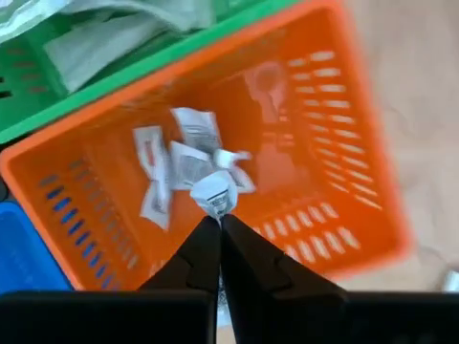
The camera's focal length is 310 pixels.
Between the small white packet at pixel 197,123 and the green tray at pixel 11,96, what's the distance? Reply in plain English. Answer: Measured point to point, the small white packet at pixel 197,123 and the green tray at pixel 11,96 are 92 millimetres apart.
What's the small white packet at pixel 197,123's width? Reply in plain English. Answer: A grasp on the small white packet at pixel 197,123 requires a jaw opening of about 20 millimetres.
